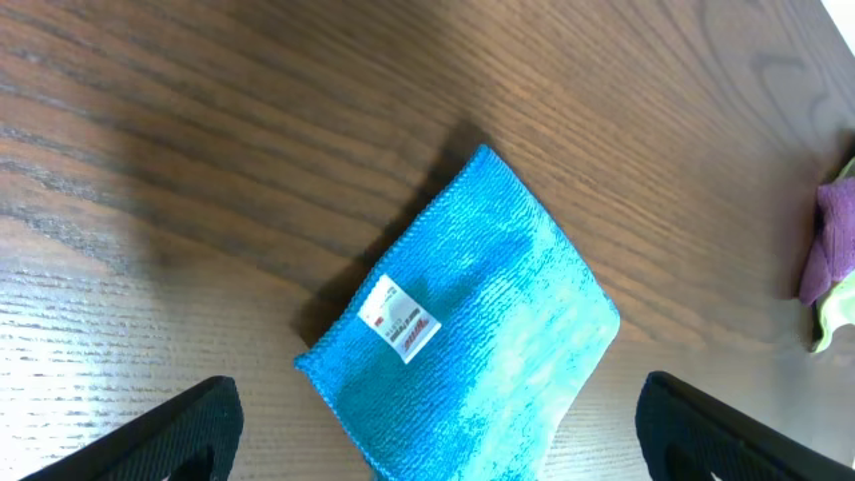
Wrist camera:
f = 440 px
Q: Point to any cloth.
A: column 468, row 336
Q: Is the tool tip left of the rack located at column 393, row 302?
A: I can't see the rack here.
